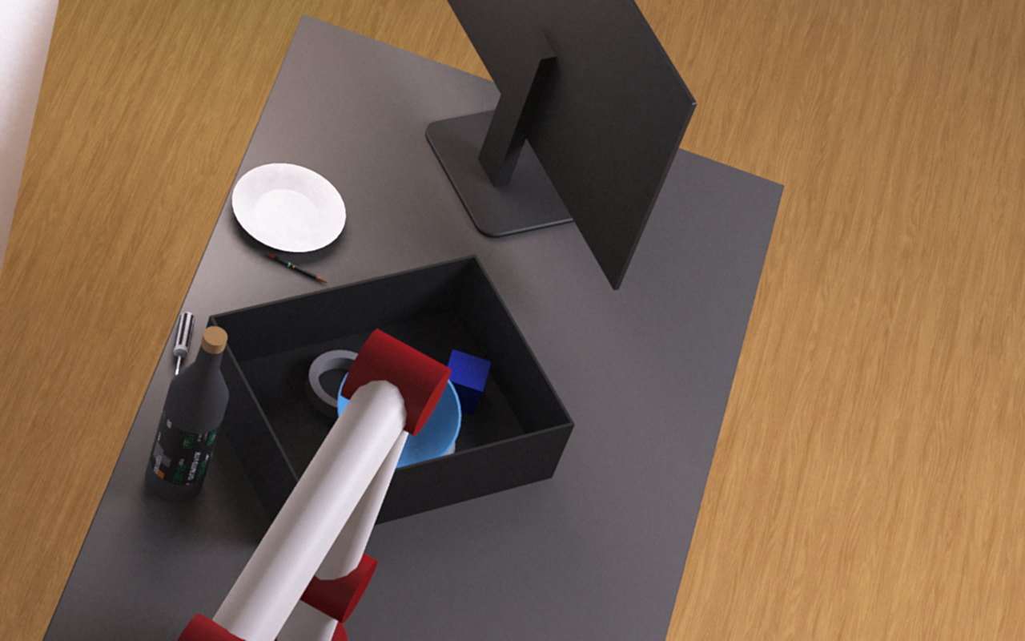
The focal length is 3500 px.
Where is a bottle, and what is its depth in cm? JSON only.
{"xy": [189, 424], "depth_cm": 439.3}
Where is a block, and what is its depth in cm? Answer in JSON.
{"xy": [468, 379], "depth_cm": 469.5}
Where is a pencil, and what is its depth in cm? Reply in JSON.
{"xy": [295, 268], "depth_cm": 481.2}
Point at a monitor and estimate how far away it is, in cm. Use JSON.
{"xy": [566, 122], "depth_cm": 481.8}
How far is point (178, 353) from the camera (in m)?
4.66
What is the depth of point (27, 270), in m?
5.93
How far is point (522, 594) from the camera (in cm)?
456.4
